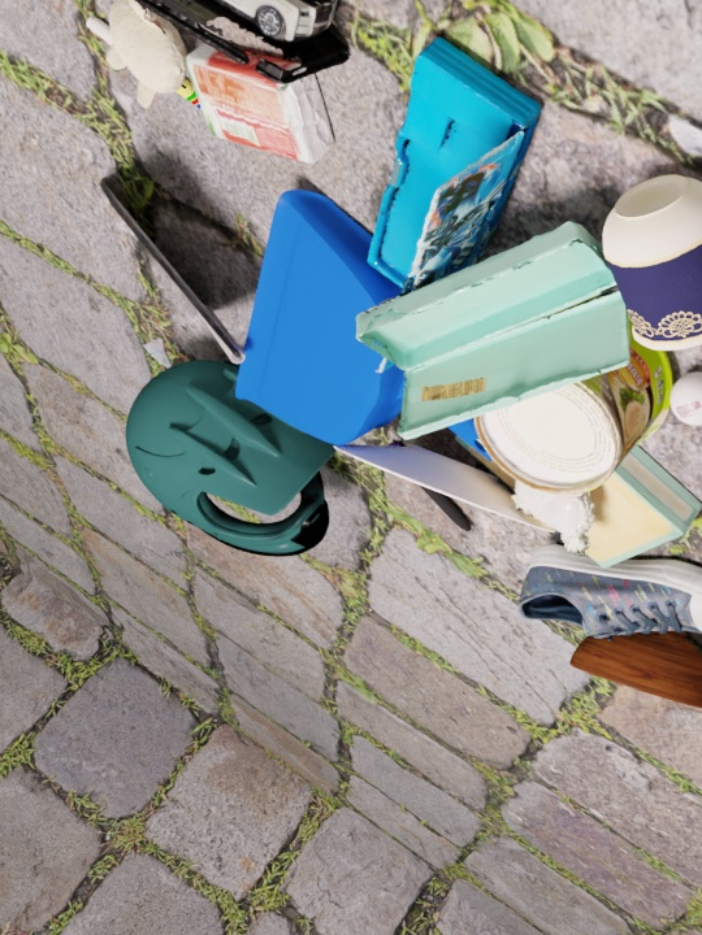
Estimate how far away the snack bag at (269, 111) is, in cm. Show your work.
Edges: (189, 79), (330, 121)
Physical size ≈ 11.7 cm
Size in the image = √((330 − 189)² + (121 − 79)²) = 147 px
Focal length ≈ 1190 px
Depth = focal length × physical size ÷ size in the image = 1190 × 11.7 ÷ 147 = 94.7 cm
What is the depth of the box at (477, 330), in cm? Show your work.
Edges: (364, 344), (597, 243)
Physical size ≈ 17.8 cm
Size in the image = √((597 − 364)² + (344 − 243)²) = 254 px
Depth = focal length × physical size ÷ size in the image = 1190 × 17.8 ÷ 254 = 83.4 cm
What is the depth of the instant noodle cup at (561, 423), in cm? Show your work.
Edges: (479, 456), (671, 366)
Physical size ≈ 16.3 cm
Size in the image = √((671 − 479)² + (456 − 366)²) = 212 px
Depth = focal length × physical size ÷ size in the image = 1190 × 16.3 ÷ 212 = 91.5 cm
